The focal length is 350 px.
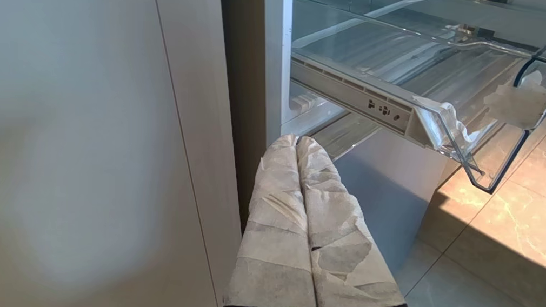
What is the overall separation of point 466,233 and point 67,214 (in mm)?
1476

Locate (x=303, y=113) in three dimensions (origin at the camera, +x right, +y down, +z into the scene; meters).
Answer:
(0.041, -0.056, 0.500)

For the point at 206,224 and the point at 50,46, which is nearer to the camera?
the point at 50,46

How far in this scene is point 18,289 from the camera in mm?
321

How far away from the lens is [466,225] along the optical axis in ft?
4.751

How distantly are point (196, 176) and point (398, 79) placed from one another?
1.102 ft

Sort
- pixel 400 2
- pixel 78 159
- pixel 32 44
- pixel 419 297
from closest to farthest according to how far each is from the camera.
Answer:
1. pixel 32 44
2. pixel 78 159
3. pixel 400 2
4. pixel 419 297

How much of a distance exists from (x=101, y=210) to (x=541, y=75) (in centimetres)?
40.5

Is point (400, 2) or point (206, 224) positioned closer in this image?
point (206, 224)

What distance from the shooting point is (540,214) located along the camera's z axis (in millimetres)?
1501

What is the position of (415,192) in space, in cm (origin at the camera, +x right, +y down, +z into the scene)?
(34.8, 9.6, 87.1)

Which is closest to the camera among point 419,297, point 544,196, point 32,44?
point 32,44

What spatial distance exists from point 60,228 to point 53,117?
11.4 centimetres

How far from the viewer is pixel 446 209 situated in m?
1.506

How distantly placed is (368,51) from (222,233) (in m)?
0.377

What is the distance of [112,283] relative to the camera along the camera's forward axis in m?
0.405

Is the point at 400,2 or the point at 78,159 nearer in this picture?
the point at 78,159

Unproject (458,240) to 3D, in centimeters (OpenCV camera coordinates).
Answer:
(72.4, 34.0, 139.0)

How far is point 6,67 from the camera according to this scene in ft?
0.786

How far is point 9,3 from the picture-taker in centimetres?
22.7

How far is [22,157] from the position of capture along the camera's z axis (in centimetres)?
27.2

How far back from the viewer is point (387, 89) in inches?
15.73

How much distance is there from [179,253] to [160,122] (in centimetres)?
20.4
